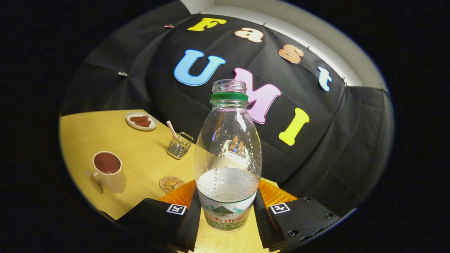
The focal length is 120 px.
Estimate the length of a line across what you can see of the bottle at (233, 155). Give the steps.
Real size ~ 5.7 cm
Opposite edges: (194, 155), (261, 155)
Apparent size = 261 - 194 = 67 px
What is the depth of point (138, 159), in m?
0.315
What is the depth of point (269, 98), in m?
0.664
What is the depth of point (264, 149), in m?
0.729
